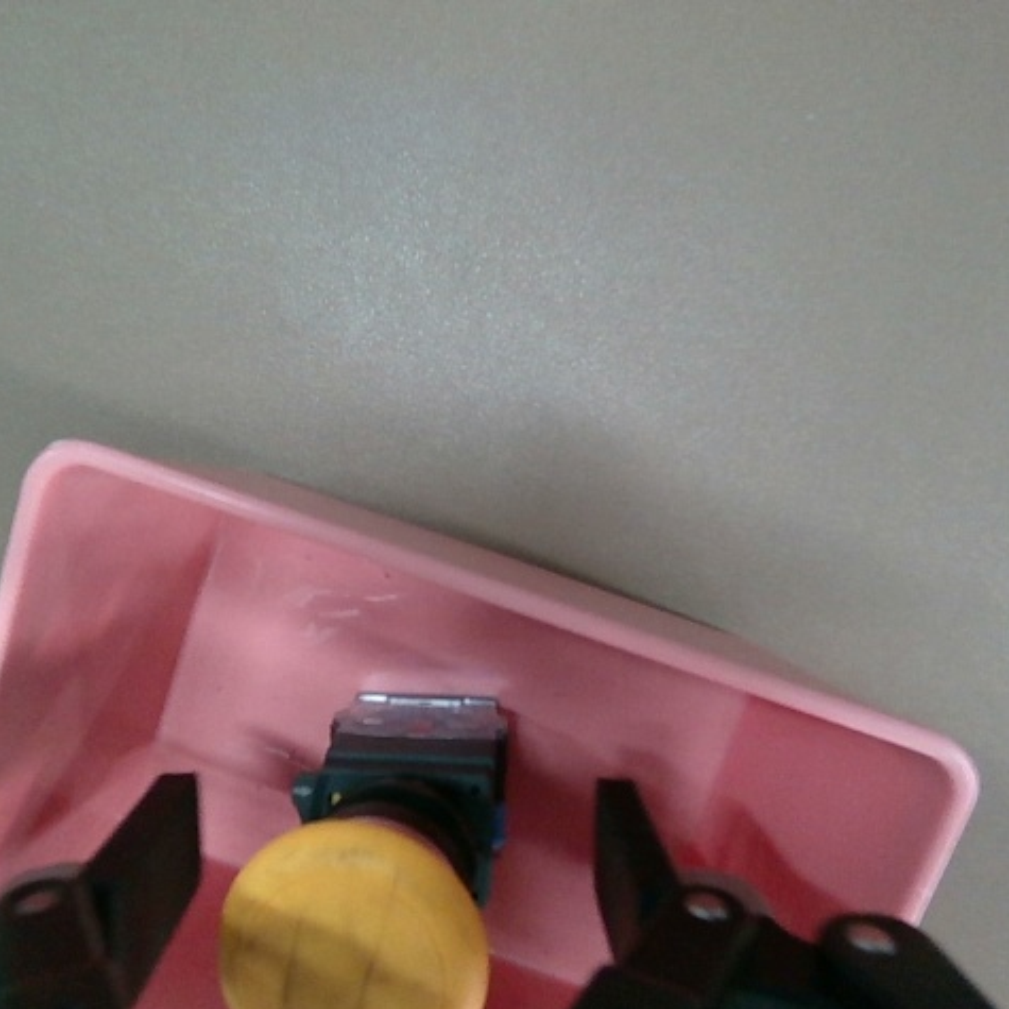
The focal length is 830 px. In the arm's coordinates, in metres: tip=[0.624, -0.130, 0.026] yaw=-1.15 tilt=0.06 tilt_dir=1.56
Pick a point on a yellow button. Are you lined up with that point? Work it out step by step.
Yellow button: pixel (362, 935)
Spot straight below the gripper: (403, 812)
Error right in the image ≈ 0.000 m
Error up in the image ≈ 0.007 m (as if seen from straight overhead; perspective puts the point's pixel below the landing spot)
Image right, in the arm's axes = (cos(yaw), sin(yaw)) = (cos(-1.15), sin(-1.15)) = (0.408, -0.913)
Image up, in the arm's axes = (-sin(yaw), cos(yaw)) = (0.913, 0.408)
Move = error right · image right + error up · image up = 0.000 · (0.408, -0.913) + 0.007 · (0.913, 0.408) = (0.006, 0.003) m
New position = tip + move = (0.624, -0.130) + (0.006, 0.003) = (0.630, -0.127) m
Length of the move = √(0.006² + 0.003²) = 0.007 m
Lined up (within 0.02 m)? 0.007 < 0.02, so yes
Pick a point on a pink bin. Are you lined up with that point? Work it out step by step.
Pink bin: pixel (92, 640)
Spot straight below the gripper: (403, 812)
Error right in the image ≈ -0.054 m
Error up in the image ≈ 0.039 m
Image right, in the arm's axes = (cos(yaw), sin(yaw)) = (cos(-1.15), sin(-1.15)) = (0.408, -0.913)
Image up, in the arm's axes = (-sin(yaw), cos(yaw)) = (0.913, 0.408)
Move = error right · image right + error up · image up = -0.054 · (0.408, -0.913) + 0.039 · (0.913, 0.408) = (0.014, 0.065) m
New position = tip + move = (0.624, -0.130) + (0.014, 0.065) = (0.638, -0.065) m
Length of the move = √(0.014² + 0.065²) = 0.066 m
Lined up (within 0.02 m)? 0.066 ≥ 0.02, so no
